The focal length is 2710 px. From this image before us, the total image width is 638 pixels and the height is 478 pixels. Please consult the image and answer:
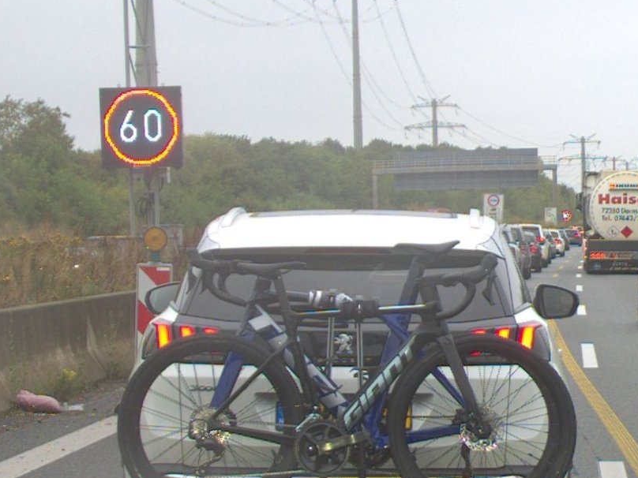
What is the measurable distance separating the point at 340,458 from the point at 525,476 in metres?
0.97

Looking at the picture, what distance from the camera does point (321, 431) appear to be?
31.1 ft

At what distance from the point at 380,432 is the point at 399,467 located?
0.83 feet

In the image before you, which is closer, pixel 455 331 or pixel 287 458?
pixel 455 331

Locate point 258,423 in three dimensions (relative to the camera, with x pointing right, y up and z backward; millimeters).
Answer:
(-229, -693, -10239)

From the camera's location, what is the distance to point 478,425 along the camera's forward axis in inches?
400

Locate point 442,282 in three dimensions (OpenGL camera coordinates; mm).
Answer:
(538, -189, -11743)

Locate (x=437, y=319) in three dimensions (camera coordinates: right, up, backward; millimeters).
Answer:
(426, -287, -9705)

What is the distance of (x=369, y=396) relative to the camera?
10.2 metres

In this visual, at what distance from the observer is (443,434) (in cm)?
1022

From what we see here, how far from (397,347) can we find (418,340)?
36cm

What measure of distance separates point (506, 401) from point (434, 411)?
28 centimetres

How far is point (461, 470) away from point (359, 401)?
46 centimetres

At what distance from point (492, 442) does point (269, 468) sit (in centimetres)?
104

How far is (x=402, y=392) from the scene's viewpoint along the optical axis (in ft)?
31.1

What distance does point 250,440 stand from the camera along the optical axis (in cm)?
976

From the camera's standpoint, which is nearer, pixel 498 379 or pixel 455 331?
pixel 455 331

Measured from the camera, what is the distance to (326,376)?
987 centimetres

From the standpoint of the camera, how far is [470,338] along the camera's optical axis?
1020cm

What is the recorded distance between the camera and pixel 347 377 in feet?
32.9
